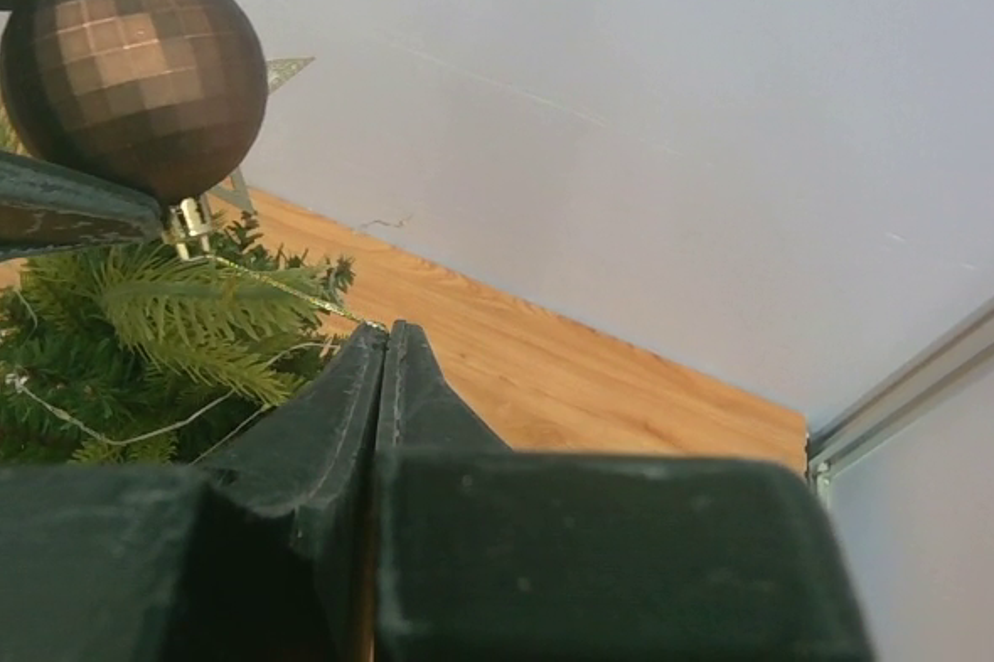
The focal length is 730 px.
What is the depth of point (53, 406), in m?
0.240
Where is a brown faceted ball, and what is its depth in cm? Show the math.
Position in the image: (132, 71)
Endpoints: (9, 22), (263, 114)
Size in pixels = √((263 - 9)² + (114 - 22)²) = 270 px
Physical size ≈ 4.6 cm
Depth = focal length · physical size / size in pixels = 730 · 4.6 / 270 = 12.4 cm
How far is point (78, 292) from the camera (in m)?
0.230
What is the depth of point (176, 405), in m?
0.244
